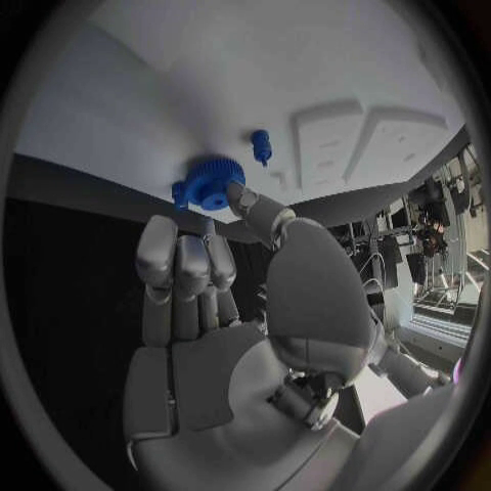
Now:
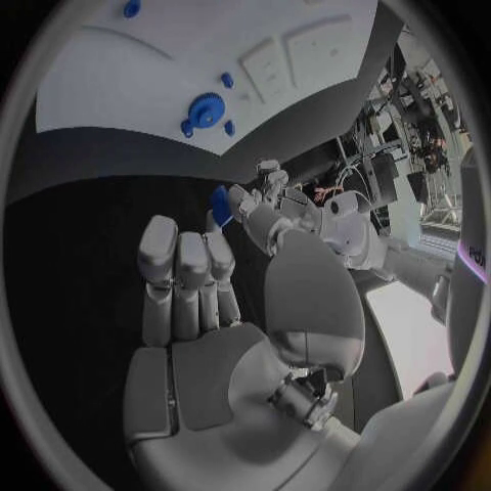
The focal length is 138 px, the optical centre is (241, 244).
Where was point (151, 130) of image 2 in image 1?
[128, 182]
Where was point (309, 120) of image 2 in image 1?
[337, 209]
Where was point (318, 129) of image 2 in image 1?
[341, 216]
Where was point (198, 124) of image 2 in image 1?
[198, 199]
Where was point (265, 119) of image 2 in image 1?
[292, 202]
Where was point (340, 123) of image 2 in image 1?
[363, 213]
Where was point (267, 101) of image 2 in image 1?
[305, 187]
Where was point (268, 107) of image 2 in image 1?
[302, 193]
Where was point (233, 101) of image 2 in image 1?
[260, 176]
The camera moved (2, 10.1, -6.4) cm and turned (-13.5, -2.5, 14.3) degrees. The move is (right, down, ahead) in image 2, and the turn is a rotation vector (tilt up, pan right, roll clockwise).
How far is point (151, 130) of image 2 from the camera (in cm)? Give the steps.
Match in image 1: (128, 182)
Lens distortion: too large to triangulate
Depth ≈ 16.6 cm
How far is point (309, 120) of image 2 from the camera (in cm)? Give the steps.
Match in image 1: (337, 209)
Lens distortion: too large to triangulate
Depth ≈ 32.6 cm
